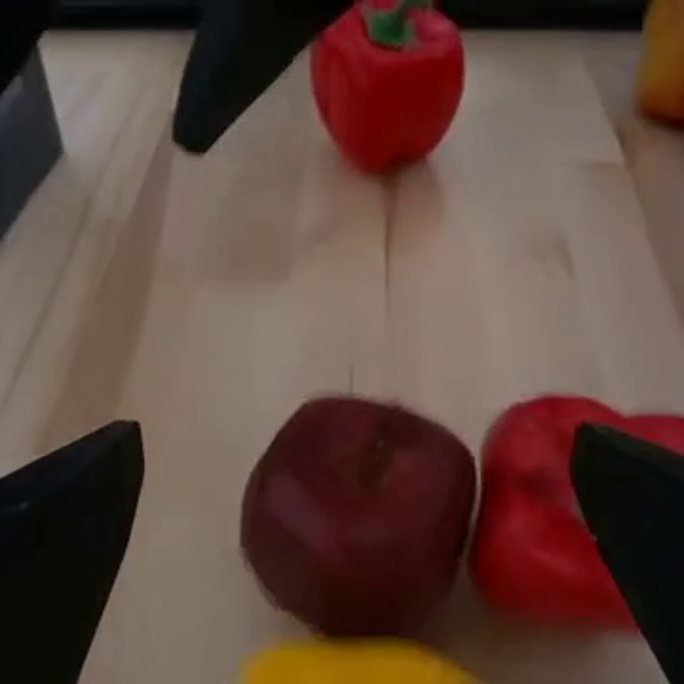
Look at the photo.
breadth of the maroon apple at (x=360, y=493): 5.8 centimetres
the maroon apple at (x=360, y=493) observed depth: 15.4 centimetres
